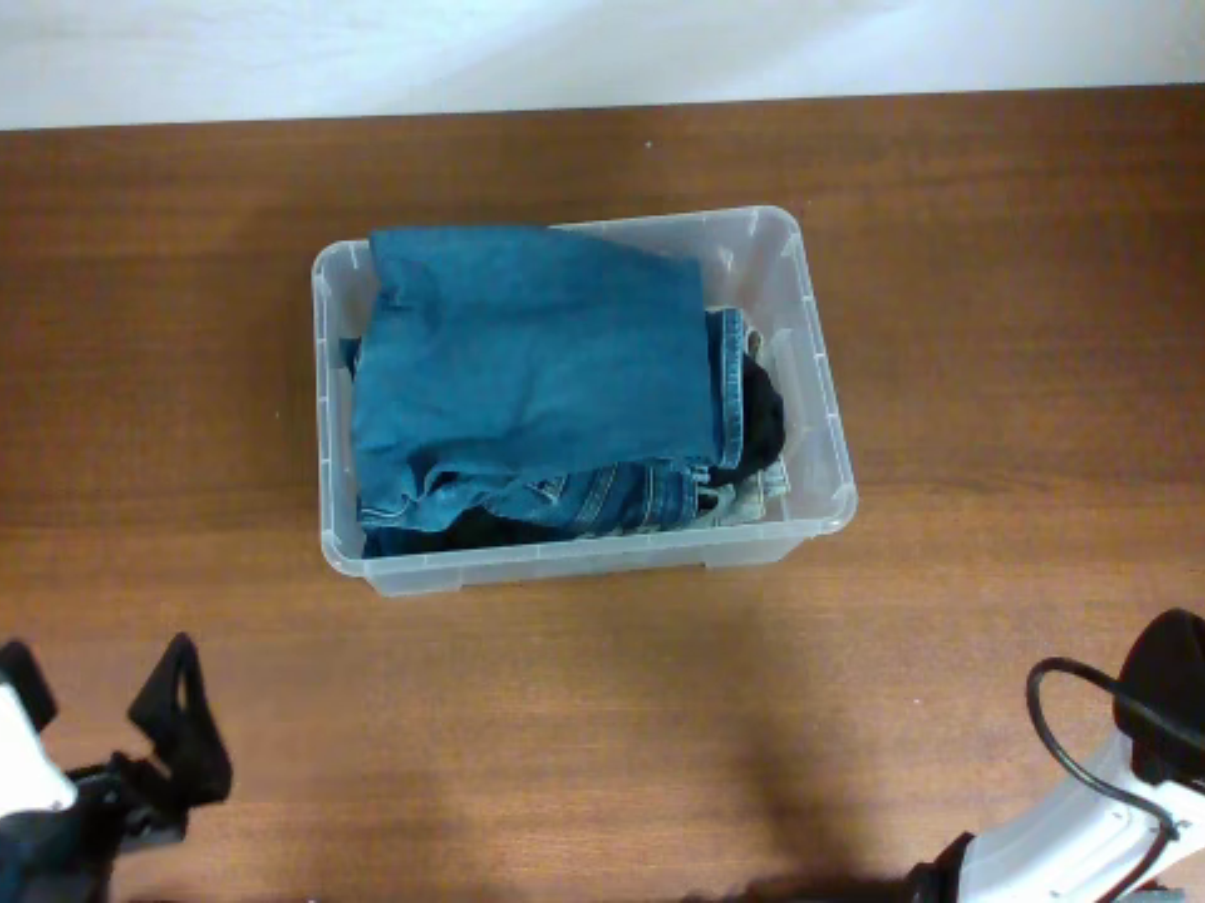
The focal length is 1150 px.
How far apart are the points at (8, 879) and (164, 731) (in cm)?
12.6
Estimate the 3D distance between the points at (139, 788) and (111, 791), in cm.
1.3
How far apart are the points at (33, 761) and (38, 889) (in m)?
0.112
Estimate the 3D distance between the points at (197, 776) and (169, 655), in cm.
6.1
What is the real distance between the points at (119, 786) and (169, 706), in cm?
4.0
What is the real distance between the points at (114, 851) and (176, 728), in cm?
6.1
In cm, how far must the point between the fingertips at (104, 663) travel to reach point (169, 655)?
6.2
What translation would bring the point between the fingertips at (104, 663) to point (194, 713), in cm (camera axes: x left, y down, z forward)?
-5.7, 1.9, -3.1
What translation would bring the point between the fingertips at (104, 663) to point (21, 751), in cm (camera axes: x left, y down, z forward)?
1.0, 2.6, -7.8
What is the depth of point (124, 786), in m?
0.516
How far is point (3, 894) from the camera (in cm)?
40.8
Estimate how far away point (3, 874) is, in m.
0.414
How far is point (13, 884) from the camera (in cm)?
41.1
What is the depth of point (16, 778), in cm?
52.1
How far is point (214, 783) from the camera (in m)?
0.554
